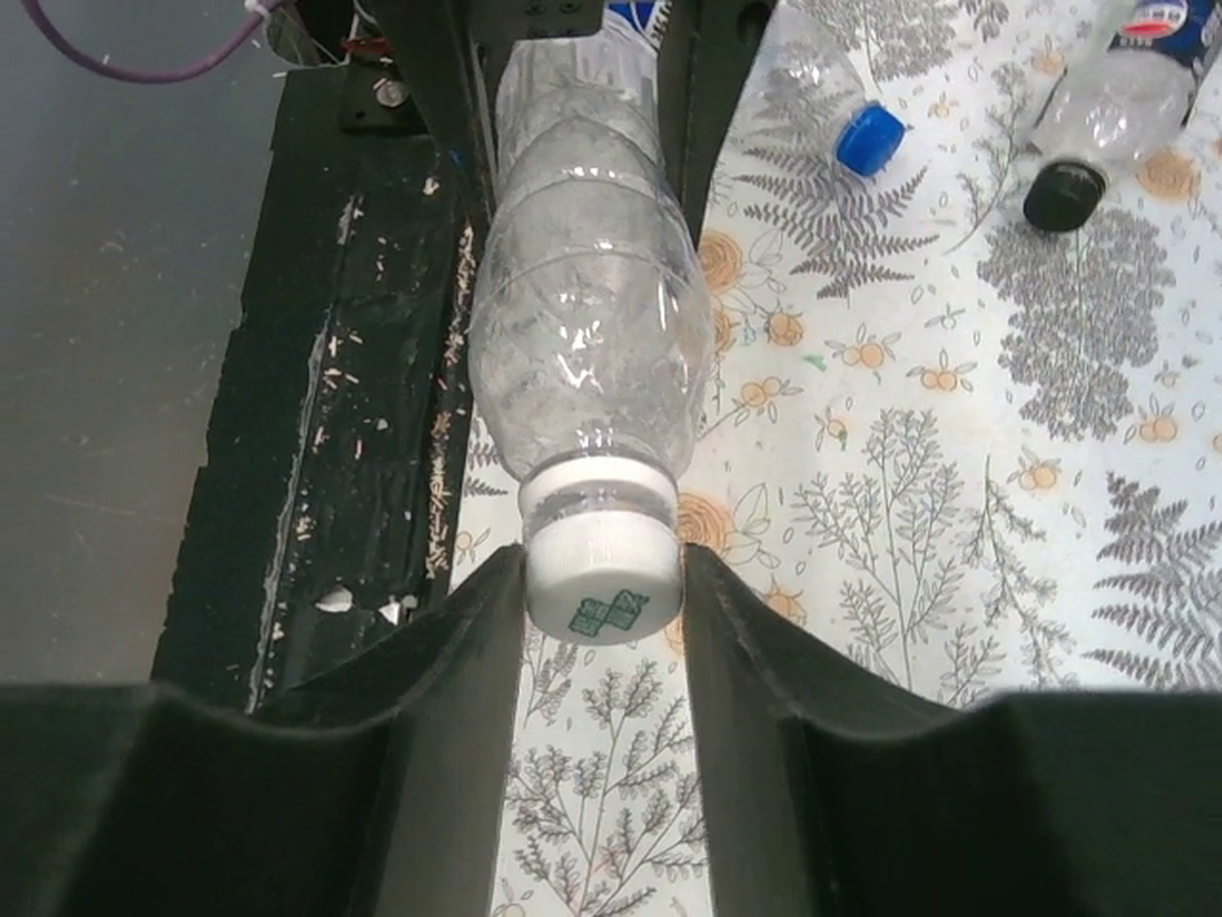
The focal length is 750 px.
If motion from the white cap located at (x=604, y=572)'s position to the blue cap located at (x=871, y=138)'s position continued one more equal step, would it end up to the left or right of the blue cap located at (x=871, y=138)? Right.
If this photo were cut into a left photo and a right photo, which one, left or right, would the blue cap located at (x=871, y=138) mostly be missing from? Left.
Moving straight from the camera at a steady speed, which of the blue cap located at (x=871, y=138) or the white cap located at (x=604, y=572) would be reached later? The blue cap.
